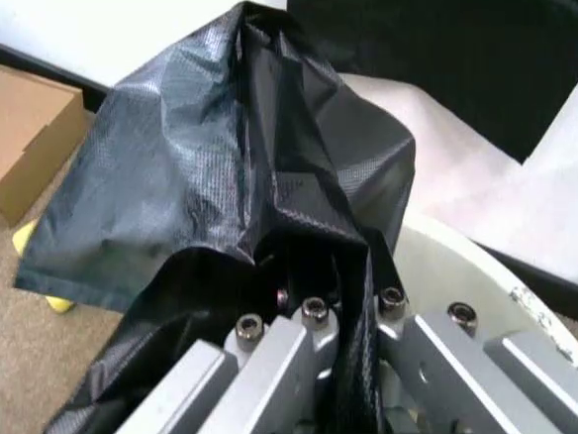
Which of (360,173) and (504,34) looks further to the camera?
(504,34)

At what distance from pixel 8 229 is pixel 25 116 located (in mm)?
133

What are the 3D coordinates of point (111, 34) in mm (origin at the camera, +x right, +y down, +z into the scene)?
(-279, -214, 505)

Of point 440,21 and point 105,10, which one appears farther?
point 105,10

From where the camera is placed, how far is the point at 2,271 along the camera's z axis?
42.3 cm

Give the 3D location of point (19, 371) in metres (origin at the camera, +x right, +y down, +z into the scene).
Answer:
(-0.309, 0.132, 0.368)

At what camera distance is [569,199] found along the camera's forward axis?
1.325ft

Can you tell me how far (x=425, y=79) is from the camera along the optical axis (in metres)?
0.37

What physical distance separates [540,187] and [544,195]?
12 mm

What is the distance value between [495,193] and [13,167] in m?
0.66

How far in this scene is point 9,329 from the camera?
38.8cm

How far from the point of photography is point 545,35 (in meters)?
0.28

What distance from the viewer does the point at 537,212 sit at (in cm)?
42.8

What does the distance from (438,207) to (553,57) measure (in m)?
0.21

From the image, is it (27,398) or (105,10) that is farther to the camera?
(105,10)

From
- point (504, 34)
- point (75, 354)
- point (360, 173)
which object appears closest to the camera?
point (360, 173)

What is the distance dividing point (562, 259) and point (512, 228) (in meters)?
0.08

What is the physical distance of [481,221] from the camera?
46.5 centimetres

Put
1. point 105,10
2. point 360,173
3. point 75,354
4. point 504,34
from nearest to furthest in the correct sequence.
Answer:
point 360,173
point 504,34
point 75,354
point 105,10

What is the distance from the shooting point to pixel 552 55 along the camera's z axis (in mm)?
287

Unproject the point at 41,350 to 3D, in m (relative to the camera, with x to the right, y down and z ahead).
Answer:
(-0.296, 0.119, 0.383)

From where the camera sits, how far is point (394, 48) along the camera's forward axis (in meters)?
0.36

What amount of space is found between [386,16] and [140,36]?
0.37 meters
